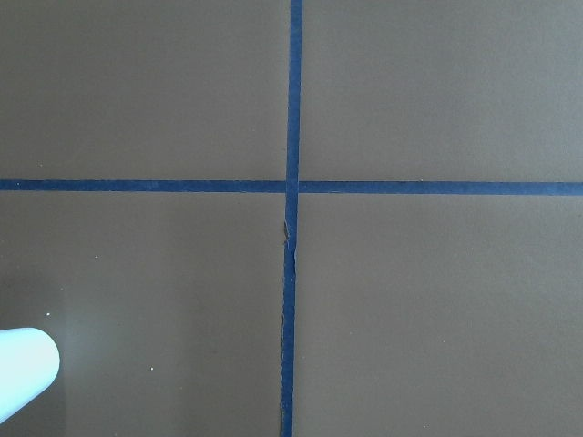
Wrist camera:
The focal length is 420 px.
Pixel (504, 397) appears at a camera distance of 328 millimetres.
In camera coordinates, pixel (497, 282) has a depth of 331 millimetres.
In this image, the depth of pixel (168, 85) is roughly 363 millimetres.
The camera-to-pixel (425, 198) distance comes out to 338 millimetres.
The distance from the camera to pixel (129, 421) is 359 millimetres.
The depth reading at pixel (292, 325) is 347 millimetres.
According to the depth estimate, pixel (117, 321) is 363 millimetres from the camera.
